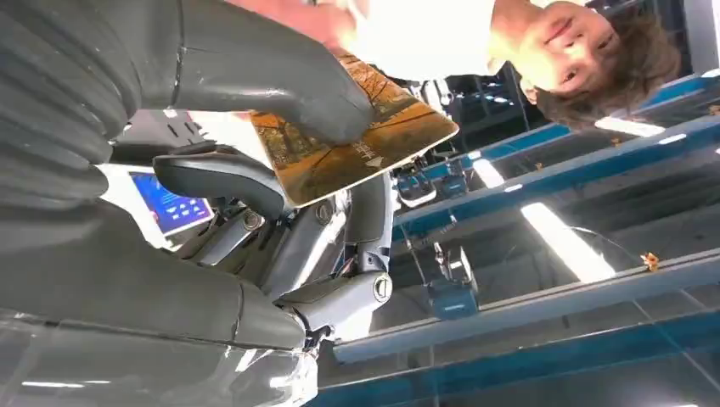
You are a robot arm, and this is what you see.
In the comparison between pixel x=641, y=358 and pixel x=382, y=342, the closer to the camera is pixel x=641, y=358.
The actual distance between pixel x=486, y=369 and pixel x=382, y=342 is close to 70 centimetres.
Of the two, pixel x=462, y=267 and pixel x=531, y=189, the farther is pixel x=531, y=189.
The estimated depth of pixel x=691, y=266 from the camera is 192 centimetres.
The camera is separated from pixel x=644, y=289 by 200 centimetres.
As far as I can tell, pixel x=486, y=369 is 203 centimetres from the camera.
The distance from pixel x=641, y=358 to pixel x=462, y=267 is 98 centimetres.
